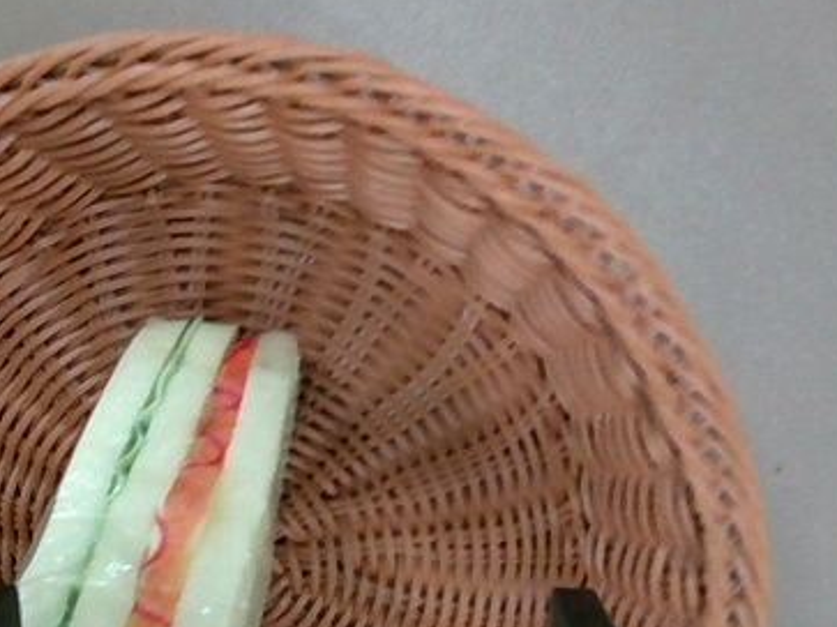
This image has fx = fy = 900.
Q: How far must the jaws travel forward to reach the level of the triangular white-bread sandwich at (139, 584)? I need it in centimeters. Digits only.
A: 3.9
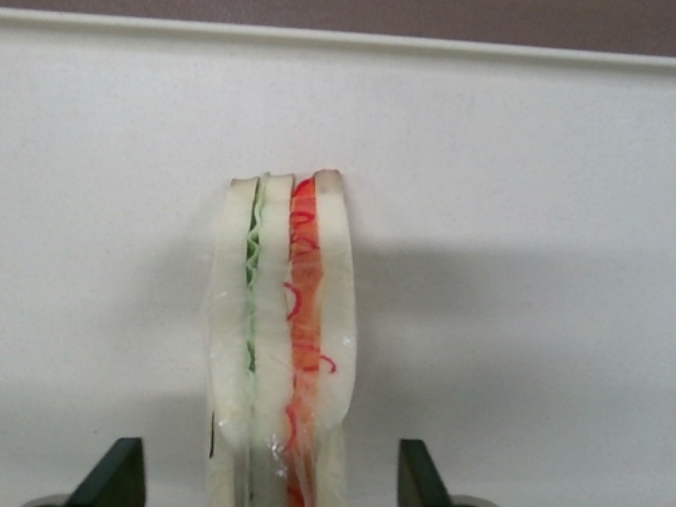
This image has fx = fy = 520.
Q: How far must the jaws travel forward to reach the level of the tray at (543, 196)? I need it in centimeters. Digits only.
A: 7.6
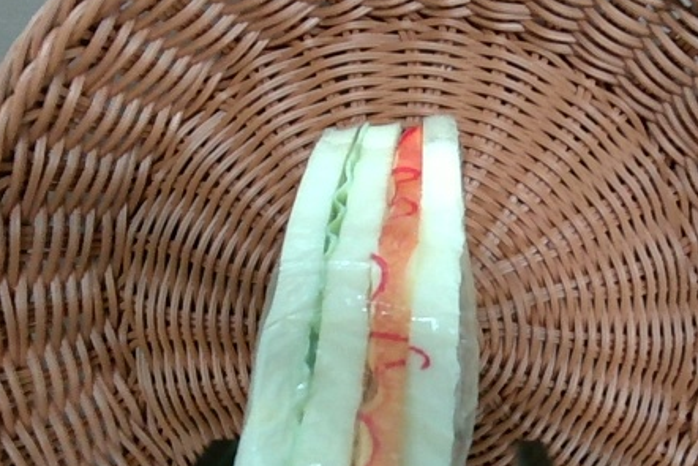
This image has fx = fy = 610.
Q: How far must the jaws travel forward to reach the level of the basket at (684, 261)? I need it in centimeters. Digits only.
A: 6.5
